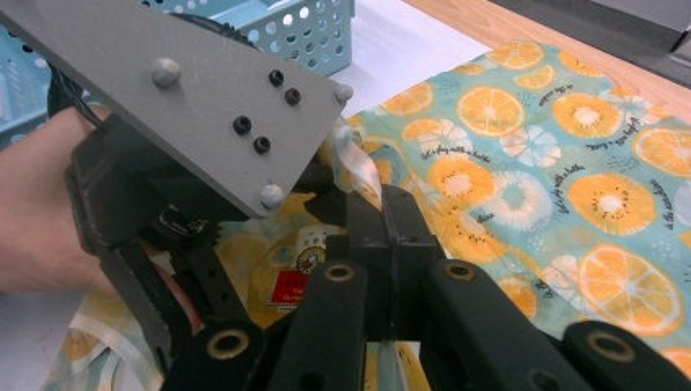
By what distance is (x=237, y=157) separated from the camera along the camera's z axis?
3.62 inches

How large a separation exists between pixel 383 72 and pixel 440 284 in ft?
0.96

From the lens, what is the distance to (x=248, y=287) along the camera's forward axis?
197 millimetres

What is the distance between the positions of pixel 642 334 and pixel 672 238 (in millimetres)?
66

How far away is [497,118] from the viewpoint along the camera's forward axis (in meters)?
0.27

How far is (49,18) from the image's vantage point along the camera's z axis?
0.07 m

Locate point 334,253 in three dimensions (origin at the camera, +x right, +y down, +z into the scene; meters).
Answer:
(-0.002, 0.014, 0.087)

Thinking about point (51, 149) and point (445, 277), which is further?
point (51, 149)

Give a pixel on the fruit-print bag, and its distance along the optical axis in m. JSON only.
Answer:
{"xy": [522, 163], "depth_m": 0.248}

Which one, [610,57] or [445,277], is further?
[610,57]

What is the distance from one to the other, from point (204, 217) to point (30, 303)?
197 millimetres

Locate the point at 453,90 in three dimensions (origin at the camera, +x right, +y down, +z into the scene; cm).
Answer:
(9.0, -8.7, 28.9)

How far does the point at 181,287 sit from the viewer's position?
13.3 cm

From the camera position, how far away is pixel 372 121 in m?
0.28

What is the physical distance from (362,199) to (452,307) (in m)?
0.06

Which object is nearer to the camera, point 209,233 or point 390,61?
point 209,233

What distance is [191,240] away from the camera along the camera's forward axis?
0.13m

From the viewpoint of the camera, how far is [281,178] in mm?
100
